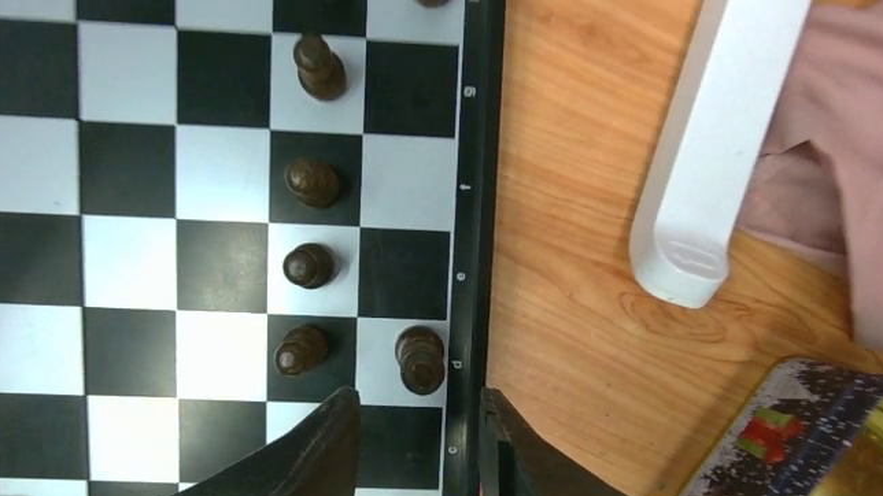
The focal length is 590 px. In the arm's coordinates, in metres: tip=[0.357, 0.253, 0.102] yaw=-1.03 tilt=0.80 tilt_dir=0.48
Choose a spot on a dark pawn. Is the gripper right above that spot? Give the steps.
Dark pawn: pixel (417, 345)
Going straight down, the gripper lands at: (418, 376)
Offset right in the picture ≈ 0.001 m
Offset up in the picture ≈ 0.009 m
Picture right, in the arm's axes = (cos(yaw), sin(yaw)) = (cos(-1.03), sin(-1.03)) = (0.515, -0.857)
Picture up, in the arm's axes = (-sin(yaw), cos(yaw)) = (0.857, 0.515)
Move = offset right · picture right + offset up · picture up = 0.001 · (0.515, -0.857) + 0.009 · (0.857, 0.515) = (0.008, 0.004) m
Goal = tip + move = (0.357, 0.253) + (0.008, 0.004) = (0.365, 0.257) m
Distance to move = √(0.008² + 0.004²) = 0.009 m
Lined up (within 0.02 m)? 0.009 < 0.02, so yes
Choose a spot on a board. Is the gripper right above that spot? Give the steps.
Board: pixel (91, 126)
Going straight down, the gripper lands at: (418, 376)
Offset right in the picture ≈ -0.109 m
Offset up in the picture ≈ 0.083 m
Picture right, in the arm's axes = (cos(yaw), sin(yaw)) = (cos(-1.03), sin(-1.03)) = (0.515, -0.857)
Picture up, in the arm's axes = (-sin(yaw), cos(yaw)) = (0.857, 0.515)
Move = offset right · picture right + offset up · picture up = -0.109 · (0.515, -0.857) + 0.083 · (0.857, 0.515) = (0.015, 0.136) m
Goal = tip + move = (0.357, 0.253) + (0.015, 0.136) = (0.372, 0.389) m
Distance to move = √(0.015² + 0.136²) = 0.137 m
Lined up (within 0.02 m)? 0.137 ≥ 0.02, so no
